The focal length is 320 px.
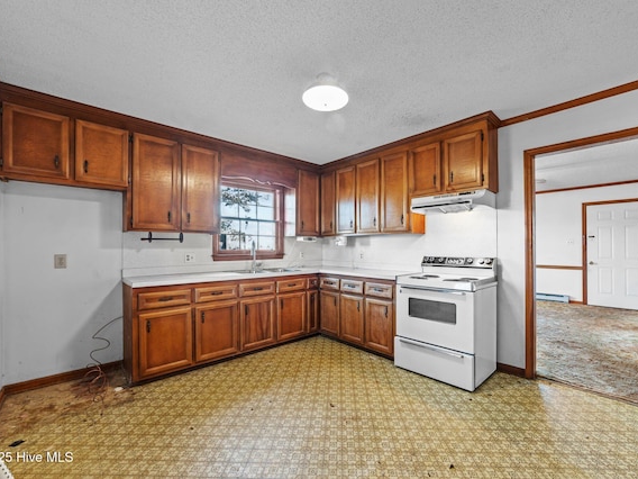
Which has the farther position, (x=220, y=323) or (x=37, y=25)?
(x=220, y=323)

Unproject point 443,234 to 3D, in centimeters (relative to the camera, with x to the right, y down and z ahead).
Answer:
(144, -6, 367)

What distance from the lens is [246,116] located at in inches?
121

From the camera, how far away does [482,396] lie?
2.60m

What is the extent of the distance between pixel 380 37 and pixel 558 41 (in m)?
1.09

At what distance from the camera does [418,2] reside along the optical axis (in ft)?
5.39

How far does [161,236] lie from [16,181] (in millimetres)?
1232

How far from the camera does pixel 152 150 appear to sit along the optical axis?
10.8ft

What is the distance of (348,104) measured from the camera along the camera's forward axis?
278cm

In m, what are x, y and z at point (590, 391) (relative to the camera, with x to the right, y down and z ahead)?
(2.28, 1.28, 2.62)

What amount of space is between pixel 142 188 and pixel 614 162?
6321 mm

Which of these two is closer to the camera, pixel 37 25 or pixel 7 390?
pixel 37 25

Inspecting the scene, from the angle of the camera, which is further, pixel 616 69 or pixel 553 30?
pixel 616 69

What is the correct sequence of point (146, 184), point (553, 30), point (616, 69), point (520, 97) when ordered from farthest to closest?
point (146, 184) > point (520, 97) > point (616, 69) > point (553, 30)

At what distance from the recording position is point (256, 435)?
2.14 meters

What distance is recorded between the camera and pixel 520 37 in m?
1.88

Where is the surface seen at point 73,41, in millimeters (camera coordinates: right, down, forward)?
(-1497, -1213, 2024)

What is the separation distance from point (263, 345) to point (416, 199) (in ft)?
7.81

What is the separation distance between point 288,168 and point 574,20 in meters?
3.31

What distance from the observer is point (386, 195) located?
392cm

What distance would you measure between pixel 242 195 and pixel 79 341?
2297 mm

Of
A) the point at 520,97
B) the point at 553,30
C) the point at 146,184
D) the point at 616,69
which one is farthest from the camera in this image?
the point at 146,184

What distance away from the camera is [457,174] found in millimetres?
3181
